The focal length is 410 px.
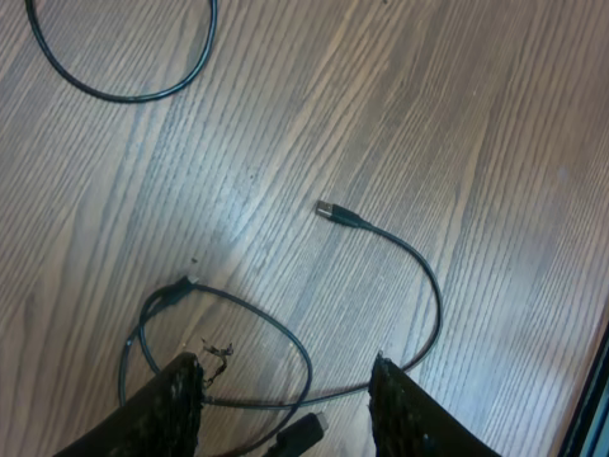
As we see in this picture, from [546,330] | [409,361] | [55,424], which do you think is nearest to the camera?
[55,424]

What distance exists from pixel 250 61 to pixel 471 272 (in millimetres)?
273

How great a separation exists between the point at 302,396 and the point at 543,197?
0.969ft

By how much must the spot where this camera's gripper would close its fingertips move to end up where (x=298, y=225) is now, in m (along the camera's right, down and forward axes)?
(-0.001, -0.037, 0.257)

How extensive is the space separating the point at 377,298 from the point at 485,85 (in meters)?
0.23

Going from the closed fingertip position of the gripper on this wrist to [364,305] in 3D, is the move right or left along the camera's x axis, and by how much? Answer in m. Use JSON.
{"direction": "right", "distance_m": 0.057}

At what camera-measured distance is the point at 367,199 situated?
0.37 metres

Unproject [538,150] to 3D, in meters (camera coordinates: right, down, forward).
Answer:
(0.227, -0.076, 0.407)

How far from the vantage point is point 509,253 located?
396 mm

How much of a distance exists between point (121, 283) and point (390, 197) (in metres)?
0.24

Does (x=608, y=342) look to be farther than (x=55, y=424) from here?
Yes

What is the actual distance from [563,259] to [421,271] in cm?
15.1

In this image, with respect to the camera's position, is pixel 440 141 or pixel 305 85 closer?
pixel 305 85

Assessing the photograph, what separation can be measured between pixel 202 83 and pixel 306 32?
0.10m

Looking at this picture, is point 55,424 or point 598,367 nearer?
point 55,424

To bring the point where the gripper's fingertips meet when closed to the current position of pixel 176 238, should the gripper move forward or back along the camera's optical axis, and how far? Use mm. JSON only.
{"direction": "forward", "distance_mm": 235}

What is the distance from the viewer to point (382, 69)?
374mm

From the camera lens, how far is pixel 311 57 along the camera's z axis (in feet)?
1.18

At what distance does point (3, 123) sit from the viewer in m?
0.30

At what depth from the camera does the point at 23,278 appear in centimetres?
30.4

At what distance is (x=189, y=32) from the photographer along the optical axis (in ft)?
1.11

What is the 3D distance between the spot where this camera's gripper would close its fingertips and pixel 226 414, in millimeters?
273

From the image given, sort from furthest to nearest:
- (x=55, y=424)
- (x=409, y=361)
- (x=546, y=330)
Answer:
(x=546, y=330) > (x=409, y=361) > (x=55, y=424)

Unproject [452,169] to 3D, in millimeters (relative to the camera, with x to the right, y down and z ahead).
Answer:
(136, -54, 386)

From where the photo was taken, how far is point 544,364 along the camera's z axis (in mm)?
400

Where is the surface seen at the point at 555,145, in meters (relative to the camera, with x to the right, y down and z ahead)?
(0.246, -0.082, 0.411)

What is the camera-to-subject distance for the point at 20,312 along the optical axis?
30.3cm
